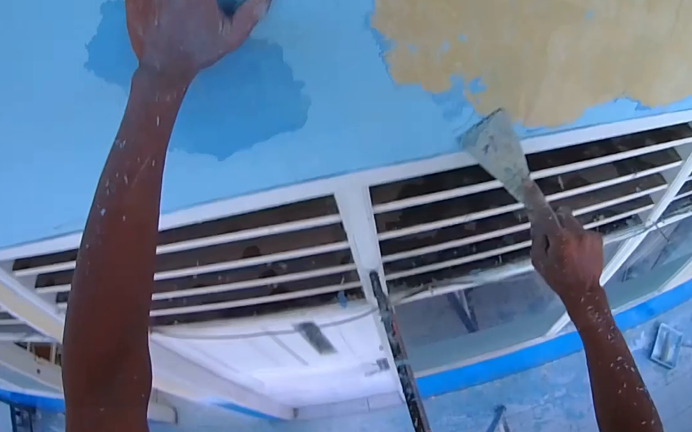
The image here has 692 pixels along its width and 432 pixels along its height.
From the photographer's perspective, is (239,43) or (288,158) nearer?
(239,43)

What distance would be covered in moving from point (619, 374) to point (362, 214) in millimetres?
431

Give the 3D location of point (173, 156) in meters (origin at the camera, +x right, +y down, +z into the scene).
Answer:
(-0.212, -0.069, 0.445)

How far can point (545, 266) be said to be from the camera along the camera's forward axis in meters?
0.442

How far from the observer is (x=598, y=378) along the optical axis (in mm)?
378

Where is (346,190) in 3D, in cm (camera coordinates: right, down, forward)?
(0.0, -3.5, 54.6)

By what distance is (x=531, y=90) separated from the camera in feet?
1.382

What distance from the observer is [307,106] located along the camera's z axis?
1.344 feet

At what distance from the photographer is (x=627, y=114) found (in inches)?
18.91

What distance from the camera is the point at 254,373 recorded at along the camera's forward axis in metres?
1.823

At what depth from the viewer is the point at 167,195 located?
1.607 feet

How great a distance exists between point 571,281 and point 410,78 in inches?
12.21

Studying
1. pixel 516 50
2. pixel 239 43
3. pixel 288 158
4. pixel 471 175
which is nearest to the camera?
pixel 239 43

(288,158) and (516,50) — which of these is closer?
(516,50)

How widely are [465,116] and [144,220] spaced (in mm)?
367

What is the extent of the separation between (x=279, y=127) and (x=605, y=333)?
45.9 cm

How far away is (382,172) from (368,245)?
18.6 cm

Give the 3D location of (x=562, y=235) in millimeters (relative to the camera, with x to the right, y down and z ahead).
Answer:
(256, 27, 417)

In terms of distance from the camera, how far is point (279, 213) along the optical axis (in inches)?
24.11

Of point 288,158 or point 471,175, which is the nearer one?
point 288,158

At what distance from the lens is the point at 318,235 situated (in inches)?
27.37

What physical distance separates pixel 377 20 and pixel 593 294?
16.08 inches

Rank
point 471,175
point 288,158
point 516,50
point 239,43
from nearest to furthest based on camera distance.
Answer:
point 239,43, point 516,50, point 288,158, point 471,175
